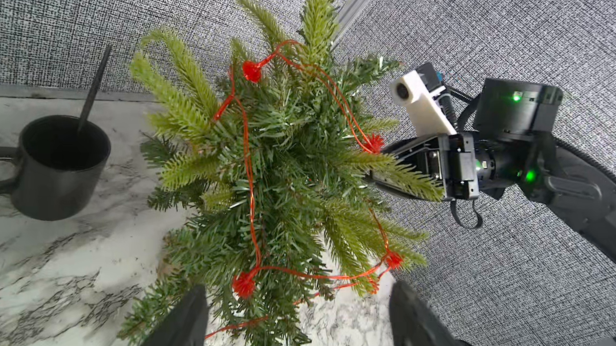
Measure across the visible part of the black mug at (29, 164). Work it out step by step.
Real span ≈ 10.4 cm
Edges: (14, 205), (49, 116)
Span in pixels = √((49 - 14)² + (205 - 116)²) = 96 px
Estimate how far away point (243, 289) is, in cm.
22.0
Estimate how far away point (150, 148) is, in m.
0.273
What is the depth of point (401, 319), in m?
0.069
